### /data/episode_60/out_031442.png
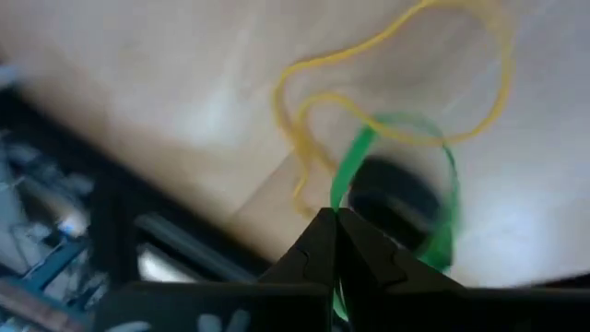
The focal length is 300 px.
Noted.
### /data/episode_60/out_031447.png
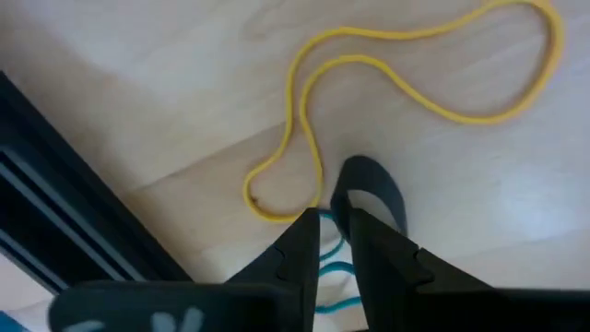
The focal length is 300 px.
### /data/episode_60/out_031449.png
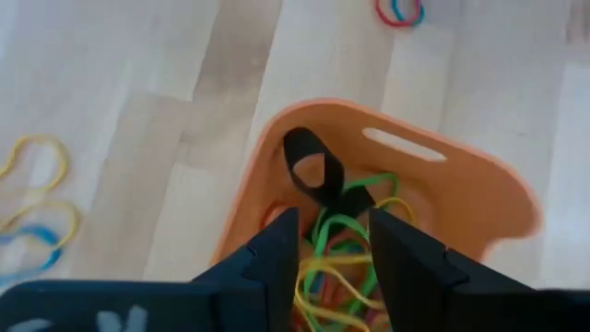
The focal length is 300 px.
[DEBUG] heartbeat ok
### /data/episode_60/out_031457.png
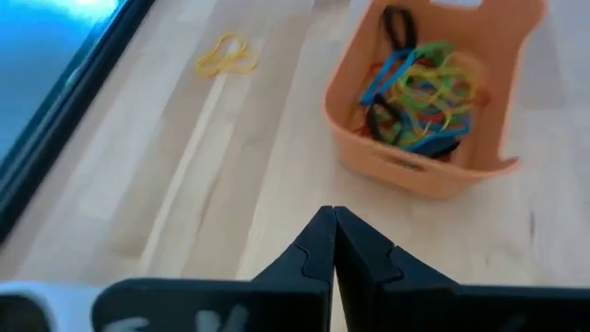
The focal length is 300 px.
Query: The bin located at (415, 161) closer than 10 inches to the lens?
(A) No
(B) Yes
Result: (B) Yes
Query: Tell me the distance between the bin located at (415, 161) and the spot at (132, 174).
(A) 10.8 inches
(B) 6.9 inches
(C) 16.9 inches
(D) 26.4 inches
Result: (A) 10.8 inches
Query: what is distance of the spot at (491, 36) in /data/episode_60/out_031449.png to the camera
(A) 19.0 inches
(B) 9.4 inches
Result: (B) 9.4 inches
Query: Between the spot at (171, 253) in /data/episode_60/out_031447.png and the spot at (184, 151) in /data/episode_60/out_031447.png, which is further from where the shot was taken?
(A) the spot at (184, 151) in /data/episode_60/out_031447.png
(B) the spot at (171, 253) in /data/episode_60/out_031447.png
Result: (B) the spot at (171, 253) in /data/episode_60/out_031447.png
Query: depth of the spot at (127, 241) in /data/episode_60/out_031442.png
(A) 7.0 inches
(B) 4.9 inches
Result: (A) 7.0 inches
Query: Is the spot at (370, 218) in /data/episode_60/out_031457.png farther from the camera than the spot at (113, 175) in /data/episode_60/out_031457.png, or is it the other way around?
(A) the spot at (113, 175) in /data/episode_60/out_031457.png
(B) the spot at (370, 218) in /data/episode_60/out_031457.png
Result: (A) the spot at (113, 175) in /data/episode_60/out_031457.png
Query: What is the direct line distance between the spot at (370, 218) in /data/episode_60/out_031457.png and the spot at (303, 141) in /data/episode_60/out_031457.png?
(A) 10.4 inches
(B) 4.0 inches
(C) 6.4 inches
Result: (B) 4.0 inches
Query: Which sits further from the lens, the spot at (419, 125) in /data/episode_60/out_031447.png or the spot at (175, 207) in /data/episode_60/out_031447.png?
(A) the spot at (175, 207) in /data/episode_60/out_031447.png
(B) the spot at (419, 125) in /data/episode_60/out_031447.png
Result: (A) the spot at (175, 207) in /data/episode_60/out_031447.png
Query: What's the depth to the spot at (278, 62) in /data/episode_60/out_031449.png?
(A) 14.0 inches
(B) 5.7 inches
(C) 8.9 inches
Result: (C) 8.9 inches
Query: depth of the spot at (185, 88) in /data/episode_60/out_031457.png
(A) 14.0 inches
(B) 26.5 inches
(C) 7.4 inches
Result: (A) 14.0 inches
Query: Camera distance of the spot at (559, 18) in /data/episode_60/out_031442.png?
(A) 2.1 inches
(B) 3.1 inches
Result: (B) 3.1 inches
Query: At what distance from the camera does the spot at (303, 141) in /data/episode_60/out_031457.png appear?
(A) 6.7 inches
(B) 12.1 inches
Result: (B) 12.1 inches
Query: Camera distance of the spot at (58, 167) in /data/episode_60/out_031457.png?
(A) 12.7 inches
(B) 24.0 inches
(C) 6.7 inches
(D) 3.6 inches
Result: (A) 12.7 inches
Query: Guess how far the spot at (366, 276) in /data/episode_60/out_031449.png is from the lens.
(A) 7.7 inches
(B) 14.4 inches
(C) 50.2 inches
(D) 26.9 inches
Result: (A) 7.7 inches
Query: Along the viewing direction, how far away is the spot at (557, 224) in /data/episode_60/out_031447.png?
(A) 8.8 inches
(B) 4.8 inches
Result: (B) 4.8 inches
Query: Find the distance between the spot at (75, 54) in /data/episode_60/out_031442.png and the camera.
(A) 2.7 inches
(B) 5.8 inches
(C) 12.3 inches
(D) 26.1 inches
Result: (B) 5.8 inches
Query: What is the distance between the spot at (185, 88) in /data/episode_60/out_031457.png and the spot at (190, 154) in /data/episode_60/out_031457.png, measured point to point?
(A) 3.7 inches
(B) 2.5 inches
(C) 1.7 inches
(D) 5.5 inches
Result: (A) 3.7 inches
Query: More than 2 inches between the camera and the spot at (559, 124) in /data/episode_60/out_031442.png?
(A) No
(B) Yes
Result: (B) Yes
